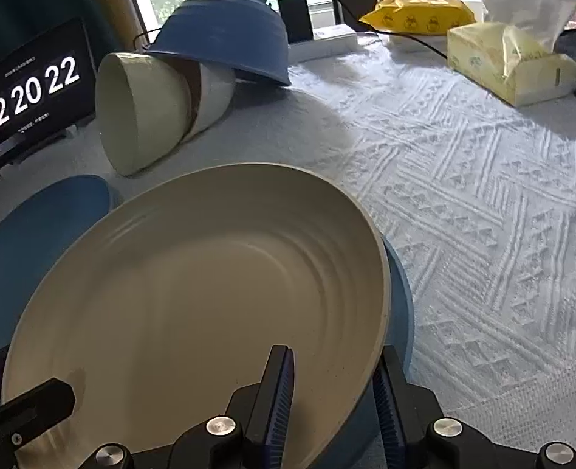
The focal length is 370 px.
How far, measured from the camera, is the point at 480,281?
17.5 cm

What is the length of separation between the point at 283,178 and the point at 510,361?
5.63 inches

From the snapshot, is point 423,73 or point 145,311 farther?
point 423,73

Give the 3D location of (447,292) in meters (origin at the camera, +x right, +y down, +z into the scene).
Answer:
(0.081, 0.029, 0.176)

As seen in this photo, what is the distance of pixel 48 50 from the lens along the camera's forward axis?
1.457 ft

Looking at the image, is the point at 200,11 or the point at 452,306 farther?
the point at 200,11

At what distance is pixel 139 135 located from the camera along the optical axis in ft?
0.941

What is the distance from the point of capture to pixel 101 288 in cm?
20.0

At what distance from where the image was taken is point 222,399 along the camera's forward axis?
0.143 meters

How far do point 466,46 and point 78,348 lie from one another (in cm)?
41.3

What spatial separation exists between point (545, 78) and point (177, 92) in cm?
33.4

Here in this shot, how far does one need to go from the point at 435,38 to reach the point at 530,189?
291 mm

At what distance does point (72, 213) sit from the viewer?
30.9cm

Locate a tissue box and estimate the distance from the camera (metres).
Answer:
(512, 62), 0.264 metres

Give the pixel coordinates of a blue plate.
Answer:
(395,297)

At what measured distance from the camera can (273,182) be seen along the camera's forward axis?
0.197 metres

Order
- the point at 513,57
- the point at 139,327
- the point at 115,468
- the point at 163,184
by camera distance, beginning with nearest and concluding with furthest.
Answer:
the point at 115,468
the point at 139,327
the point at 163,184
the point at 513,57

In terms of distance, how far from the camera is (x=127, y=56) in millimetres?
281

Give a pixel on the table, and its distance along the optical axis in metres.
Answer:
[548, 236], 0.180 metres

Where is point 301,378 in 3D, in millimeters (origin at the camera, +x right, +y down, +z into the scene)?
(4, 53, 133)
